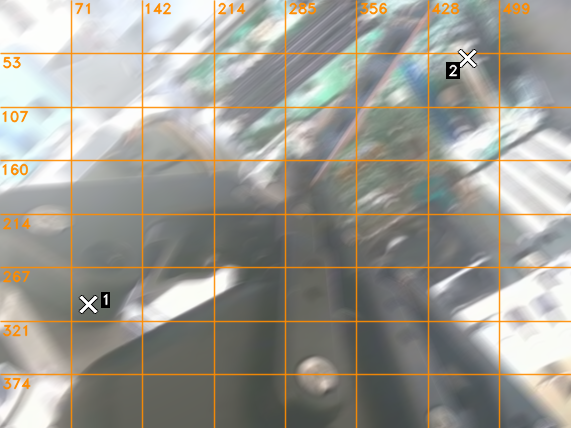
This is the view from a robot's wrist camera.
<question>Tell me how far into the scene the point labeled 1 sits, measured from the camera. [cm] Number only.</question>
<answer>6.6</answer>
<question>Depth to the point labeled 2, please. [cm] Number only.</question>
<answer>32.2</answer>
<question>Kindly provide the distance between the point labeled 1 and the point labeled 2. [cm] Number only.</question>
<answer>34.9</answer>
